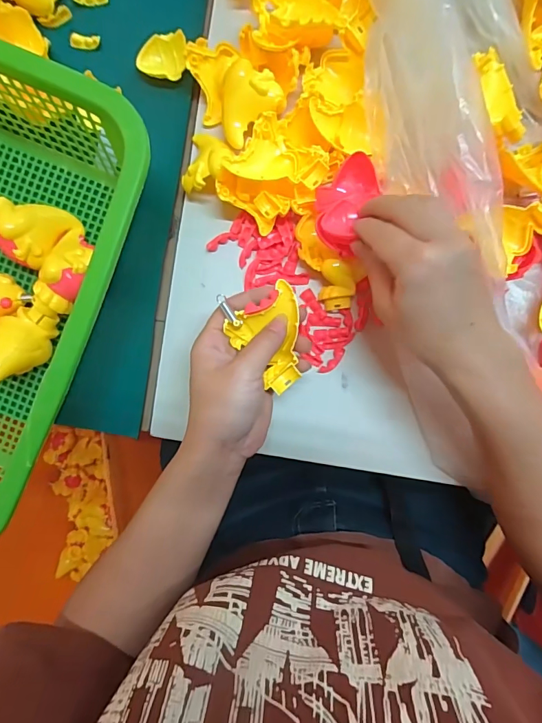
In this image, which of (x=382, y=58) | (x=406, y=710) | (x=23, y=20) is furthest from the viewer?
(x=23, y=20)

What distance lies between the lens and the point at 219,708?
8.40 inches

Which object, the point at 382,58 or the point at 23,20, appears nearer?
the point at 382,58

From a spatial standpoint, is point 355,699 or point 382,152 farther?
point 382,152

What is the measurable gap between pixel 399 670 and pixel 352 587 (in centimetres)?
7.1

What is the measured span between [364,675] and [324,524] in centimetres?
13.6

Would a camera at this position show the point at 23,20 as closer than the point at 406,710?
No

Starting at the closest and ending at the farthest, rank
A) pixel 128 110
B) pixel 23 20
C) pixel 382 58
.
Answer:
1. pixel 128 110
2. pixel 382 58
3. pixel 23 20

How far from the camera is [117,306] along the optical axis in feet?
1.214

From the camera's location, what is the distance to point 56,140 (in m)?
0.348

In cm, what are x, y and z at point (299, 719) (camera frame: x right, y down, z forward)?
(1.5, 18.6, 21.2)

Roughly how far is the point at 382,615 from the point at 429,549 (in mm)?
122

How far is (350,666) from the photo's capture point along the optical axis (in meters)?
0.239

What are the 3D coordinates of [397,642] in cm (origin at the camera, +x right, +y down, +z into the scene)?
(7.6, 16.9, 24.5)

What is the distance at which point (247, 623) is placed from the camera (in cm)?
25.7

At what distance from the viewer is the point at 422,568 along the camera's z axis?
0.351m

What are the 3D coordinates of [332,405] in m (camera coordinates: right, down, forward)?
(0.055, 0.039, 0.367)

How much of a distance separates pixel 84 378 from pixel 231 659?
256mm

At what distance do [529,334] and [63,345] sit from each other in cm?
37.3

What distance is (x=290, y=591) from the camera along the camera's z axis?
0.284 m

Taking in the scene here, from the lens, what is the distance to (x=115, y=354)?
1.247 feet

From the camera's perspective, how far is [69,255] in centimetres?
32.7

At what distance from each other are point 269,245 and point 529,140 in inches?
9.30
